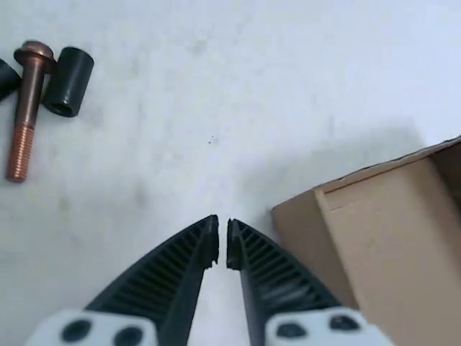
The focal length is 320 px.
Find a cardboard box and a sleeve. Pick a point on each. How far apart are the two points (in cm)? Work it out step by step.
Cardboard box: at (389, 238), depth ≈ 21.1 cm
Sleeve: at (68, 81), depth ≈ 16.7 cm
Offset in the image plane ≈ 20.5 cm
Depth offset = 21.1 - 16.7 = 4.4 cm
Straight-line distance = sqrt(offset in the image plane^2 + depth offset^2) = sqrt(20.5^2 + 4.4^2) = 21.0 cm
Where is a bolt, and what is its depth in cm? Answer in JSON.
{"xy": [28, 108], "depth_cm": 16.0}
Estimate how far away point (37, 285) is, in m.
0.148
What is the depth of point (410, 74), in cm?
26.1
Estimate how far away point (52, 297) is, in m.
0.148
